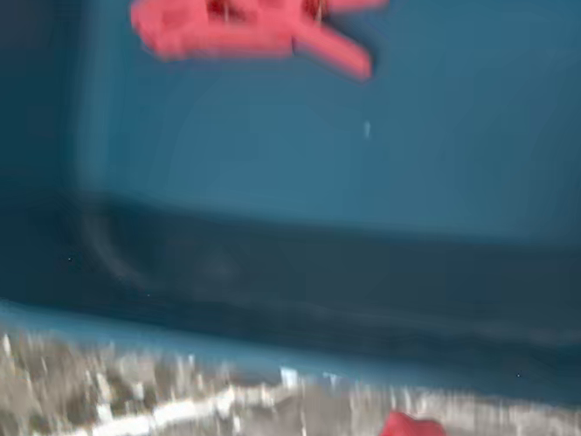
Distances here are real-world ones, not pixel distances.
The spot at pixel column 474, row 292 and the spot at pixel column 86, row 212 are 6.0 inches apart.
Of the spot at pixel column 86, row 212 and the spot at pixel column 455, row 56, the shallower in depth is the spot at pixel column 455, row 56.
Out of the spot at pixel column 474, row 292 and the spot at pixel column 74, row 82, the one further from the camera is the spot at pixel column 74, row 82.
The distance between the camera and the spot at pixel column 241, row 96 comes out to 9.5 inches.
The distance between the lens and the spot at pixel column 461, row 229 is 8.1 inches.
